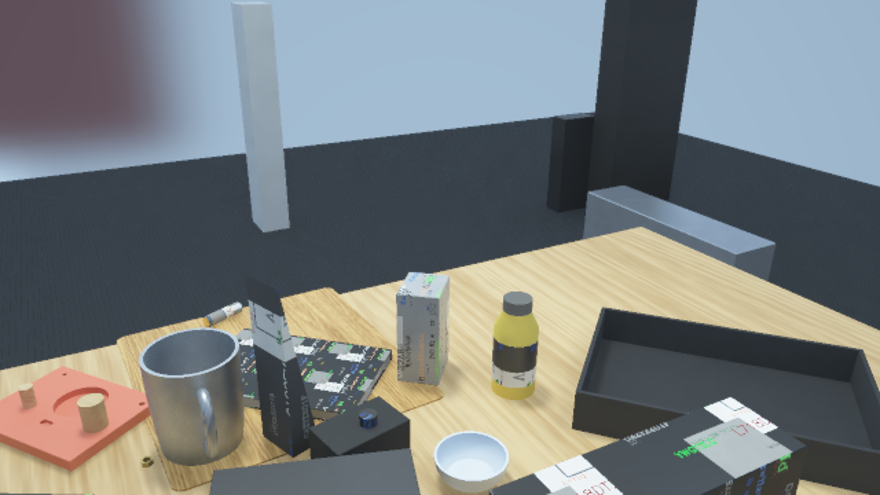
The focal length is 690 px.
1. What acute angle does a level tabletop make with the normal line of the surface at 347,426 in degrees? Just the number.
90
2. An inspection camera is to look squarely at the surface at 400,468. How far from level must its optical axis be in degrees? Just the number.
90
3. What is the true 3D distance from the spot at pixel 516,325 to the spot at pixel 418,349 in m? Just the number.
0.108
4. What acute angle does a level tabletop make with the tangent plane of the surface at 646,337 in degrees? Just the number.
90
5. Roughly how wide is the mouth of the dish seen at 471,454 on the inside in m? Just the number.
0.061
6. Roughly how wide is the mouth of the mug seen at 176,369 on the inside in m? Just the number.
0.078
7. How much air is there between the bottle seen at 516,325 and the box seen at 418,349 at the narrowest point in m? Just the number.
0.054
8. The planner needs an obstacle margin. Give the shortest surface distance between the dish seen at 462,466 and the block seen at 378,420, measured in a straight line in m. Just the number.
0.032
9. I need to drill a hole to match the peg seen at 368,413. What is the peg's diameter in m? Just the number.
0.016
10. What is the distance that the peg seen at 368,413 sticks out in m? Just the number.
0.010
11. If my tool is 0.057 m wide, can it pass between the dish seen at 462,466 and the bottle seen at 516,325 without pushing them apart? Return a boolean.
true
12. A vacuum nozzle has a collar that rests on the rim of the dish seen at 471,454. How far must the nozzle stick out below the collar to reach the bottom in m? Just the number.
0.022
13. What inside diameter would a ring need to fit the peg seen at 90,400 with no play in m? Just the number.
0.022
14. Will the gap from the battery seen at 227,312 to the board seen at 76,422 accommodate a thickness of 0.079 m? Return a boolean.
true
